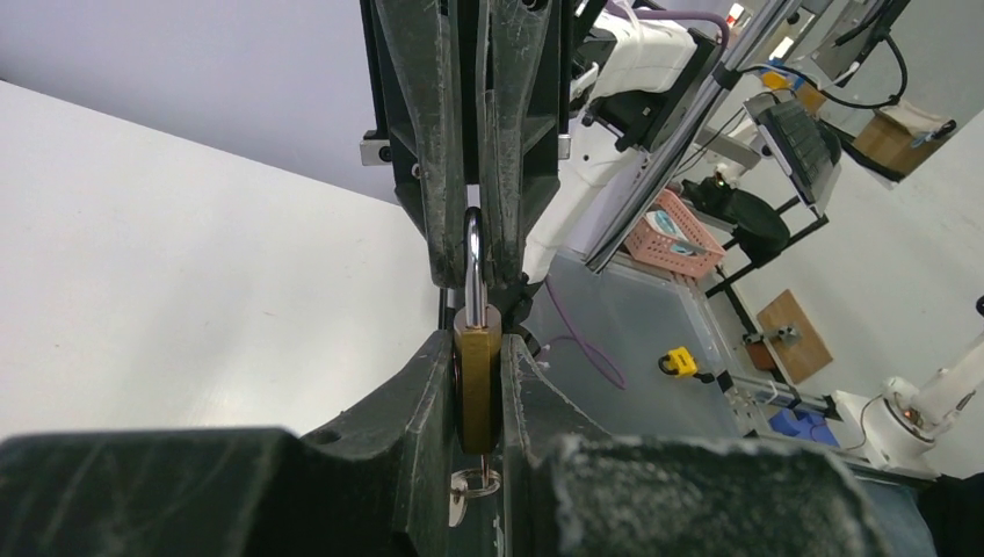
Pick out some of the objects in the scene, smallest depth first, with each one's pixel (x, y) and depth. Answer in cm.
computer keyboard: [798, 139], 74.0 cm
pink plastic basket: [645, 244], 106.3 cm
black stool: [760, 231], 173.8 cm
cardboard box: [884, 140], 245.2 cm

